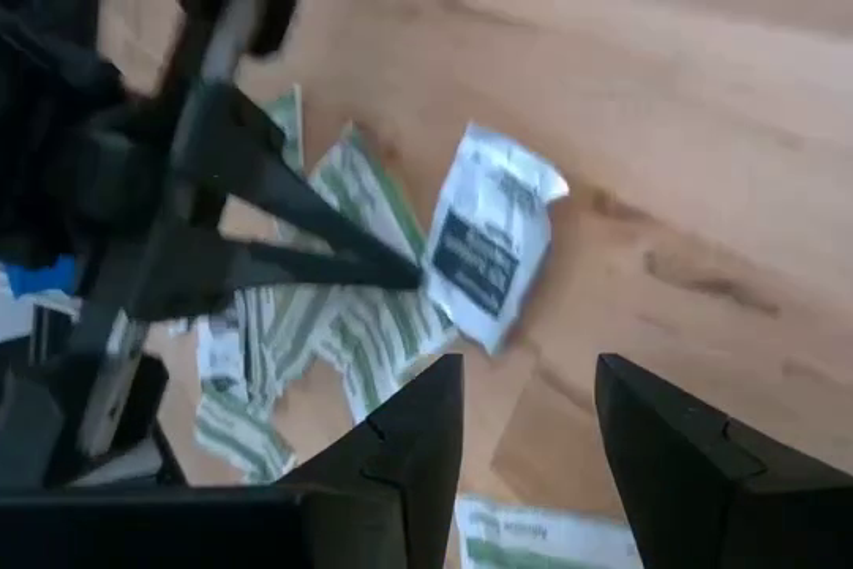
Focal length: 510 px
Pointing the fingers straight at the green-and-white packet at [515, 536] calls for a shift of 0 cm to the left and 6 cm down.
The approach-axis offset between the TCP and the green-and-white packet at [515, 536] is 2 cm.
